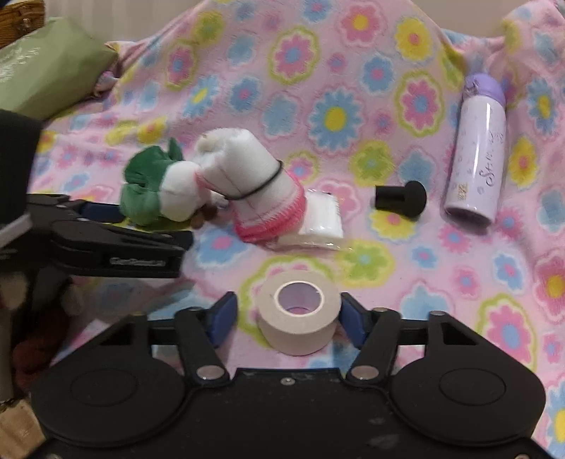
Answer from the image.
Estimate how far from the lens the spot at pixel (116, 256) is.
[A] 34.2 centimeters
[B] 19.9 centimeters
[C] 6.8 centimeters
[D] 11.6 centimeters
D
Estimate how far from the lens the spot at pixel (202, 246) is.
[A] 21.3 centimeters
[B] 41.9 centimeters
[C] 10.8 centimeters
A
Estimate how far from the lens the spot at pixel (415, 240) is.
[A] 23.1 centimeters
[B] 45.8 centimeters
A
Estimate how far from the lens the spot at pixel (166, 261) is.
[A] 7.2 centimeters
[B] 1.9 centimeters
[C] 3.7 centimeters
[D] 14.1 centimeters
D
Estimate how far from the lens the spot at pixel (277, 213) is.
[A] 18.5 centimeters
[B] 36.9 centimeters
A
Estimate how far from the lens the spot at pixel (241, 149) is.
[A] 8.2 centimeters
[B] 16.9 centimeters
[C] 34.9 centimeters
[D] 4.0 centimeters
B
